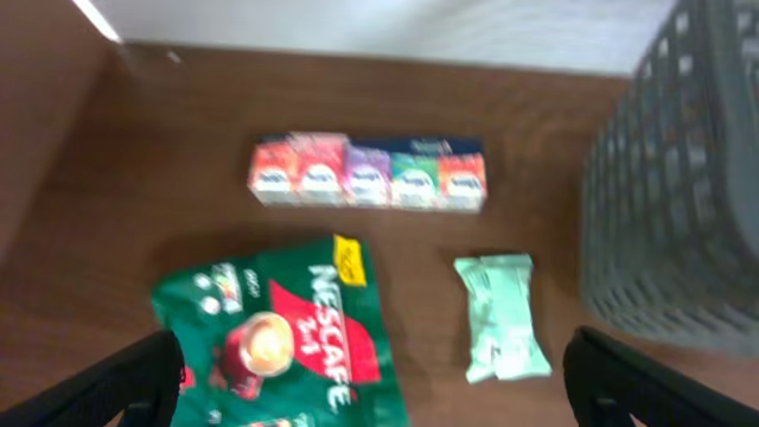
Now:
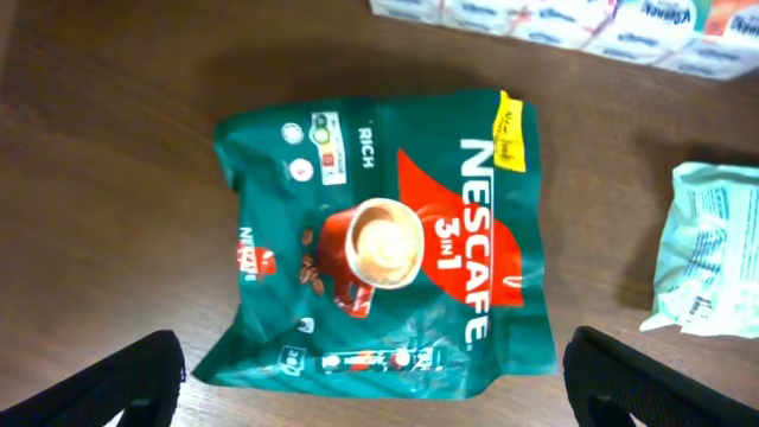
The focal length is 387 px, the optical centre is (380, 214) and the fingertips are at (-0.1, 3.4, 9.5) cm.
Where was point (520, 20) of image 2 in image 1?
[346, 197]
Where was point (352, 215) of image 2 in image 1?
[244, 328]
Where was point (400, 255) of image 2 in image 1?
[277, 350]
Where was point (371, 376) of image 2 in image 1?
out of view
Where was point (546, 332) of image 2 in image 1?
[398, 396]
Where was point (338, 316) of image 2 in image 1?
[238, 402]
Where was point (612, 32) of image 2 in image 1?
[396, 195]
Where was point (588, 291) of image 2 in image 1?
[430, 362]
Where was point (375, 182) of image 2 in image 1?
[262, 306]
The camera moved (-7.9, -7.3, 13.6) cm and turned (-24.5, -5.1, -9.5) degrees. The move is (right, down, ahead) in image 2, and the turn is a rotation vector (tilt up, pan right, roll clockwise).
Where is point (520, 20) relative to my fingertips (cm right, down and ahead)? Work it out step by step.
In image 1: (346, 197)
Lens distortion: small
Corrected for the turn = (346, 197) rotated by (24.5, 5.1, 9.5) degrees = (398, 14)
Parallax in x = 398 - 520 = -122 px
Pixels from centre = 398 - 380 = 18 px
Depth = (focal length · move right - pixels from centre · move ahead) / parallax = (387 · (-7.9) - 18 · 13.6) / (-122) = (-3057.3 - 244.8) / (-122) = -3302.1 / (-122) = 27.1 cm
Right of the camera ≈ 9.9 cm
Down from the camera ≈ -13.8 cm
Offset = (right, down, depth) - fingertips = (9.9, -13.8, 27.1) - (-0.1, 3.4, 9.5) = (10.0, -17.2, 17.6) cm
If I closed now, would that point be between the fingertips? no
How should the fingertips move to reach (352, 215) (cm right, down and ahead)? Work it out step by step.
In image 1: (244, 328)
Lens distortion: small
Corrected for the turn = (244, 328) rotated by (24.5, 5.1, 9.5) degrees = (282, 139)
Parallax in y = 139 - 215 = -76 px
Pixels from centre = 139 - 214 = -75 px
Depth = (focal length · move down - pixels from centre · move ahead) / parallax = (387 · (-7.3) - (-75) · 13.6) / (-76) = (-2825.1 - (-1020)) / (-76) = -1805.1 / (-76) = 23.8 cm
Right of the camera = (x - centre x) · depth / focal length = (352 - 380) · 23.8 / 387 = -1.7 cm
Down from the camera = (y - centre y) · depth / focal length = (215 - 214) · 23.8 / 387 = 0.1 cm
Offset = (right, down, depth) - fingertips = (-1.7, 0.1, 23.8) - (-0.1, 3.4, 9.5) = (-1.6, -3.3, 14.3) cm
If I closed now, would that point be between the fingertips? no
